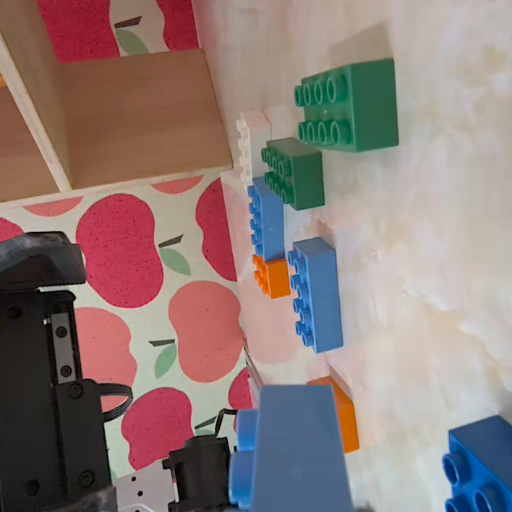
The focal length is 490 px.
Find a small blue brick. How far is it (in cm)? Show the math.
Pixel: (261, 217)
Edge pixels: (265, 183), (268, 260)
Size in pixels = sqrt((268 - 265)**2 + (260 - 183)**2) = 77 px
Physical size ~ 6.4 cm
Distance = focal length * physical size / size in pixels = 490 * 6.4 / 77 = 40.7 cm
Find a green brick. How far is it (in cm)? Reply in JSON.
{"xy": [343, 100], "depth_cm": 19.2}
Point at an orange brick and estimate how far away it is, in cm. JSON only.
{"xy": [271, 271], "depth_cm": 43.2}
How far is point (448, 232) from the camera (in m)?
0.173
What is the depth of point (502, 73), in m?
0.133
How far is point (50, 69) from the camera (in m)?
0.614
